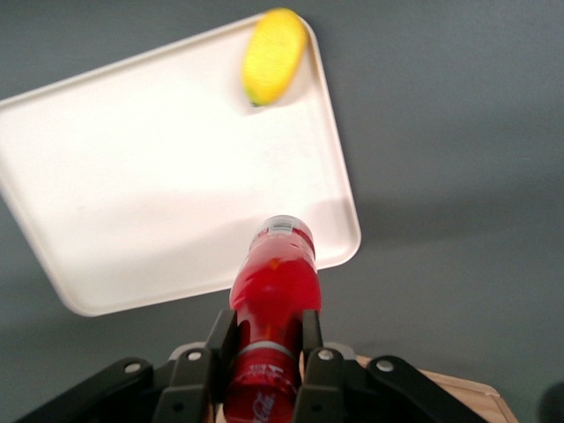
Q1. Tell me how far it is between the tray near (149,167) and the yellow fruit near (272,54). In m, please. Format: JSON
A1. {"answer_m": 0.188}

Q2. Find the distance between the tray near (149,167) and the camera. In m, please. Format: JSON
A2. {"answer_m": 0.379}

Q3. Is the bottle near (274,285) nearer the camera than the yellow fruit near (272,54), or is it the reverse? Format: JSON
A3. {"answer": "bottle"}

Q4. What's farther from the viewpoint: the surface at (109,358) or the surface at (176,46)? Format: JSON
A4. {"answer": "surface at (109,358)"}

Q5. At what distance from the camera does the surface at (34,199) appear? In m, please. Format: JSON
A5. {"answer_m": 0.400}

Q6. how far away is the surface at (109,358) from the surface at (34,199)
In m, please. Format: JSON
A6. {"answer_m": 0.238}

